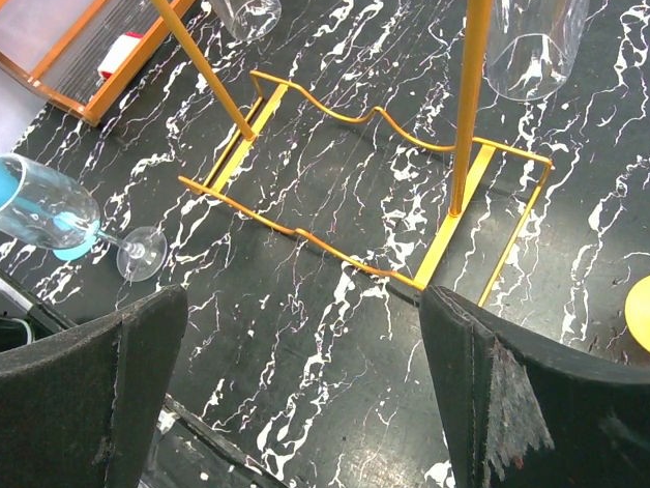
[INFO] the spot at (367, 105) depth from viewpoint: 46.8 cm.
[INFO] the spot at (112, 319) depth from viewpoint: 10.3 cm.
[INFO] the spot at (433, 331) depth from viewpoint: 13.6 cm.
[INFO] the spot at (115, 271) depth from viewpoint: 48.5 cm.
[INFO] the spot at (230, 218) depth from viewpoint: 46.6 cm.
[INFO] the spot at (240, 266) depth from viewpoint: 44.1 cm.
